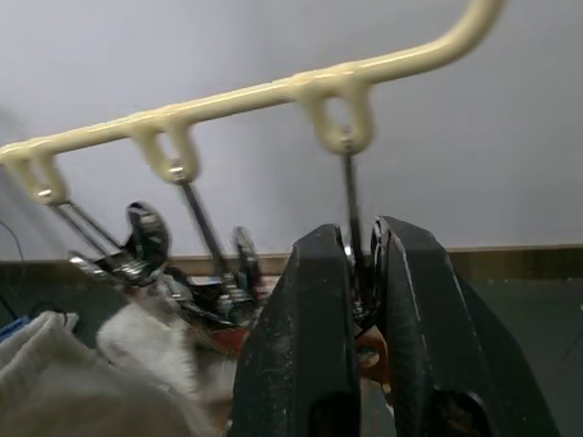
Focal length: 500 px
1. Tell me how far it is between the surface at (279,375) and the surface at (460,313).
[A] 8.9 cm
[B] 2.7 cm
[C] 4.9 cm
B
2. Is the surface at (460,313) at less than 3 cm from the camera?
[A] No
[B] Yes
A
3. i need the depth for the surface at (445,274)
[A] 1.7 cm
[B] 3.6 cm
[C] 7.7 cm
C
